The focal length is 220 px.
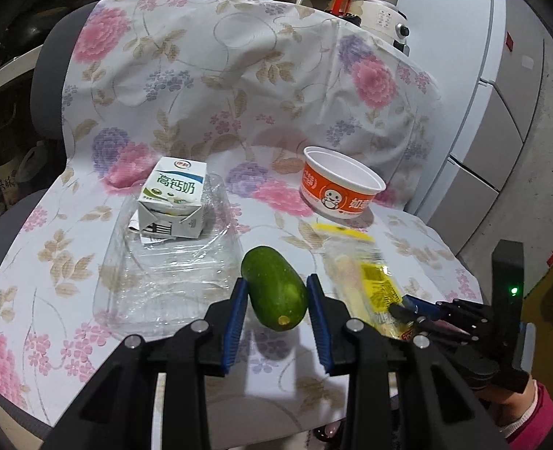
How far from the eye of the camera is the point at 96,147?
0.864ft

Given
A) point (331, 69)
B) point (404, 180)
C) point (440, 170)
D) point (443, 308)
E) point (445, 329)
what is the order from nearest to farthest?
1. point (445, 329)
2. point (443, 308)
3. point (331, 69)
4. point (404, 180)
5. point (440, 170)

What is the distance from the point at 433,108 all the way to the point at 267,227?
0.471m

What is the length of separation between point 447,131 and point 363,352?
0.684m

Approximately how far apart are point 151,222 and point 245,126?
0.216 m

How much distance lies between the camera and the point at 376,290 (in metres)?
0.233

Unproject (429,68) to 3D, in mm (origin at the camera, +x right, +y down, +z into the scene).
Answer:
(494, -509, 464)

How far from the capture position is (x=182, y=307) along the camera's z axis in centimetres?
16.3

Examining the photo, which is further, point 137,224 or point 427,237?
point 427,237

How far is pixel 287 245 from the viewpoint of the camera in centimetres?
25.9

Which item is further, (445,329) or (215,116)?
(215,116)

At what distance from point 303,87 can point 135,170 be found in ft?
0.971

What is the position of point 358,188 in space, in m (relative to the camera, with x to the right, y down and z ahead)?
(0.114, -0.050, 0.295)

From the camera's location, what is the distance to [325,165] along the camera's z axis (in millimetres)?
400

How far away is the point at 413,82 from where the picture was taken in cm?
34.4

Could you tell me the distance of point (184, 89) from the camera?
0.256 m

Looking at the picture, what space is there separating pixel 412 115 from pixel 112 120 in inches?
21.90

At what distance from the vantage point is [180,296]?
17.0 centimetres

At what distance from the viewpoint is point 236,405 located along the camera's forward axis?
4.63 inches

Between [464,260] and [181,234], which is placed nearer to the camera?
[181,234]

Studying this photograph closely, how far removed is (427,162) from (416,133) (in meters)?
0.218

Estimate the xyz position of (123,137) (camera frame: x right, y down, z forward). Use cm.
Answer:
(-23.7, -13.7, 27.0)

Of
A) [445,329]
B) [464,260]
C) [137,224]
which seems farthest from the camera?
[464,260]
